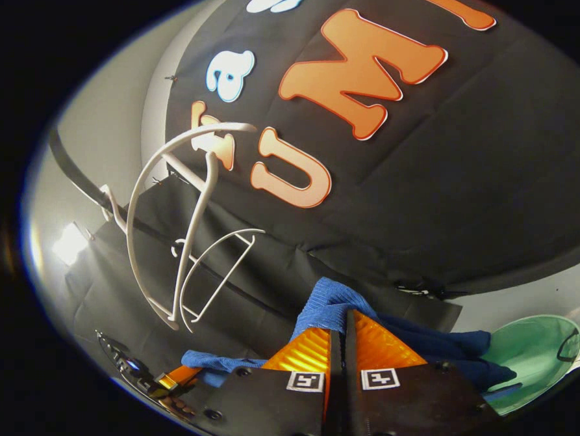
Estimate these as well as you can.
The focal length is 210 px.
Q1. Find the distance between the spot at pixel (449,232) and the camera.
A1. about 57.8 centimeters

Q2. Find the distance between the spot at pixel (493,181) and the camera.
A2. about 35.7 centimeters

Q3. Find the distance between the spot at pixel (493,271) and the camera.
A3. about 61.3 centimeters

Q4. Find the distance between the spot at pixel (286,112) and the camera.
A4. about 52.2 centimeters

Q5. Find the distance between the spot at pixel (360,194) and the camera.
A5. about 61.6 centimeters

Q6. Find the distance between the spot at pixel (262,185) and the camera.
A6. about 76.1 centimeters

